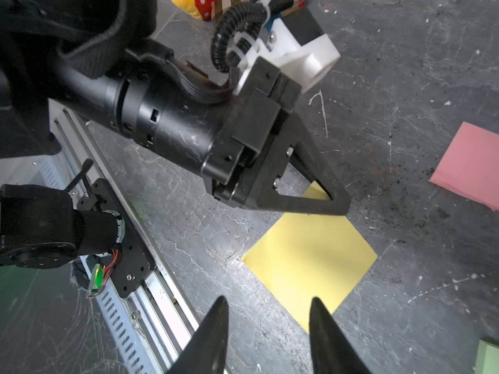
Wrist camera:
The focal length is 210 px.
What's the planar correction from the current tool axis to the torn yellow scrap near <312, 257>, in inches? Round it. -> Go 1 inch right and 1 inch down.
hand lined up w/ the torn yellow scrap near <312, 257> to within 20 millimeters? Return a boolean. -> false
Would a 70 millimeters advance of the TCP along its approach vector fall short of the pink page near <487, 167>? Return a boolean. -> true
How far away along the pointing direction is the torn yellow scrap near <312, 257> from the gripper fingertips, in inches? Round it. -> 2 inches ahead.
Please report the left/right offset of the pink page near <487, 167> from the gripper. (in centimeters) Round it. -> Just about 23 centimeters right.
